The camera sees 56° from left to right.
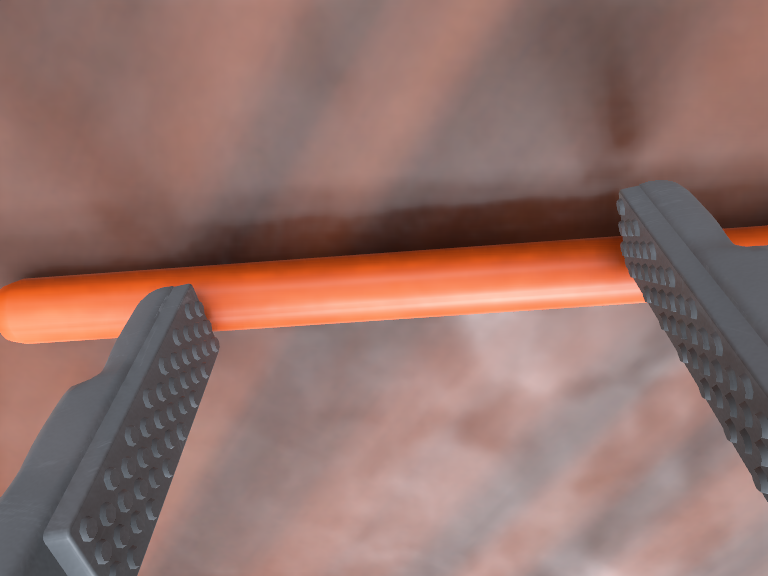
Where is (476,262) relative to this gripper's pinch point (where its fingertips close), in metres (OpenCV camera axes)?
(0.013, -0.002, 0.002)

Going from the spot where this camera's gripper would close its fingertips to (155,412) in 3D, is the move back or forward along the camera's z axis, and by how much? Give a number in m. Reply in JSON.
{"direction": "back", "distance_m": 0.024}

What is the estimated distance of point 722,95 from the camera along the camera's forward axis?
0.426 ft

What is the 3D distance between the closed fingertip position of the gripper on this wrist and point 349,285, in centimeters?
1.1

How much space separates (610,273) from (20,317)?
114mm

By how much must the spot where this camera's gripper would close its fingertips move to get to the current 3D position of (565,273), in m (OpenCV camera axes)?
(0.030, 0.000, 0.000)

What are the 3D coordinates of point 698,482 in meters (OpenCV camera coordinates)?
(0.078, 0.048, 0.178)

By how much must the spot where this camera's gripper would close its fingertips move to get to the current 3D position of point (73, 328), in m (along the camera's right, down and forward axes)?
(-0.065, 0.011, 0.006)

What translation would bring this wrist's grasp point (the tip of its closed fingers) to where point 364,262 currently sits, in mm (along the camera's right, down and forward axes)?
(-8, -2, 4)

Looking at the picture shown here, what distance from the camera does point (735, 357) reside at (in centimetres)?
8.3

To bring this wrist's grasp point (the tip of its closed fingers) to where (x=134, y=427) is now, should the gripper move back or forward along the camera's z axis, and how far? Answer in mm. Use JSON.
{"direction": "back", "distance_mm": 33}

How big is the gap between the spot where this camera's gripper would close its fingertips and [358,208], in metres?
0.02

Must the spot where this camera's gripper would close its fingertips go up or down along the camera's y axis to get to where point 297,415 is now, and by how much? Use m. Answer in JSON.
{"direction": "down", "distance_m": 0.033}

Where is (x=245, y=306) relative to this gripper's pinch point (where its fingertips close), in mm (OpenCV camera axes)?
(-31, 7, 4)

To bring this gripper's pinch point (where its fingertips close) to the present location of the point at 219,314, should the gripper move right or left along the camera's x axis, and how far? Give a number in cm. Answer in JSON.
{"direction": "left", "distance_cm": 3.6}

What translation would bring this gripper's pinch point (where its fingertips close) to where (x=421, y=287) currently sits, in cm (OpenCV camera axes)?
(0.3, 0.3, 0.1)

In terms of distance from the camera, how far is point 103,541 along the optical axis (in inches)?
3.51

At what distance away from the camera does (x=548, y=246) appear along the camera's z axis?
0.453 feet
